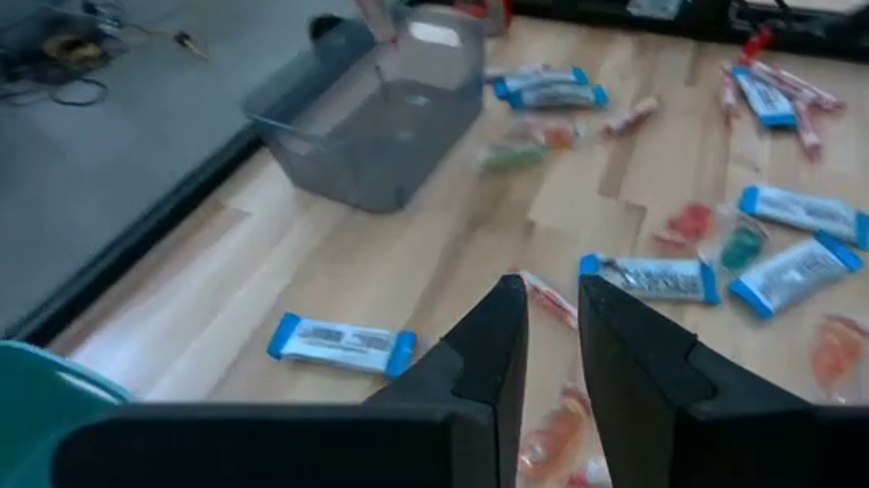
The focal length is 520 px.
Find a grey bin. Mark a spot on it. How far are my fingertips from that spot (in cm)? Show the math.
Where the fingertips would meet: pixel (553, 296), depth ≈ 11.0 cm
Grey bin: pixel (362, 113), depth ≈ 52.2 cm
Forward = object depth − fingertip depth = 52.2 − 11.0 = 41.2 cm
Right of the fingertips ≈ -15.6 cm
Down from the fingertips ≈ -11.3 cm
Straight-line distance = √(forward² + right² + down²) = √(41.2² + (-15.6)² + (-11.3)²) = 45.5 cm
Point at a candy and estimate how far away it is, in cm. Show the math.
Pixel: (785, 278)
Edges: (783, 252), (807, 297)
Span in the image = √((807 − 783)² + (297 − 252)²) = 51 px
Real span ≈ 3.4 cm
Depth = focal length × real span / span in the image = 520 × 3.4 / 51 = 34.7 cm
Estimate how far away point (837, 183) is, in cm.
42.2
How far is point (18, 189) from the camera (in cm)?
182.8
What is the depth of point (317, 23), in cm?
60.2
